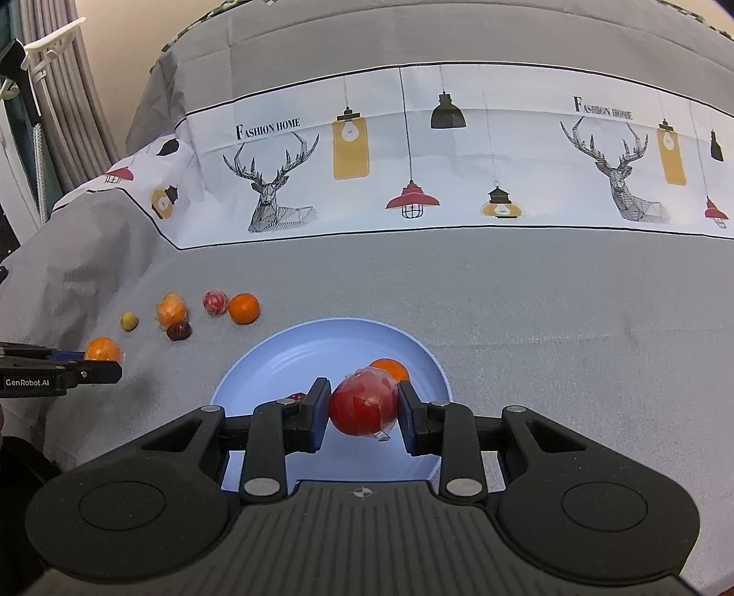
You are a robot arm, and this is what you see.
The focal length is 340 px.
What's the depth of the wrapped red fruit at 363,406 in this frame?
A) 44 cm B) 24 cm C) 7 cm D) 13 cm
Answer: D
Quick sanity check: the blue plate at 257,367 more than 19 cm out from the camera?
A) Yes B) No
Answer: A
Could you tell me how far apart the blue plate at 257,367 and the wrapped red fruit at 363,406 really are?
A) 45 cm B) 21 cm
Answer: B
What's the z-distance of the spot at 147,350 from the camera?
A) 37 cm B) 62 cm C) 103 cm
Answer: A
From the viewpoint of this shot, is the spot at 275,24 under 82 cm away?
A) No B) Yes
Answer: B
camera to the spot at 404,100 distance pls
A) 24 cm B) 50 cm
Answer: B
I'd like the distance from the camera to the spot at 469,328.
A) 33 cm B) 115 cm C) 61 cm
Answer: A
